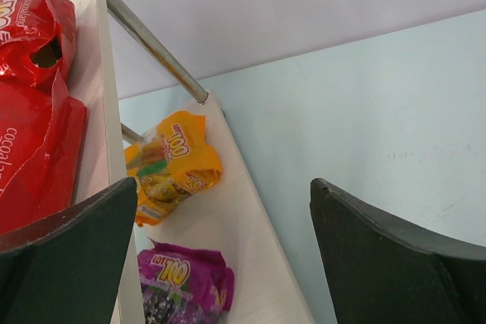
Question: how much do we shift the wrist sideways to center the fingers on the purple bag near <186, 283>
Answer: 46 millimeters left

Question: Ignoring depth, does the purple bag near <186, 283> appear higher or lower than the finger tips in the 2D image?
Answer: lower

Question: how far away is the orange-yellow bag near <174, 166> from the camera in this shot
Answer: 478 millimeters

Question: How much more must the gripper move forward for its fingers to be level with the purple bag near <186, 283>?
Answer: 38 millimeters

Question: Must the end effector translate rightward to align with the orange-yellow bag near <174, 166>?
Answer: no

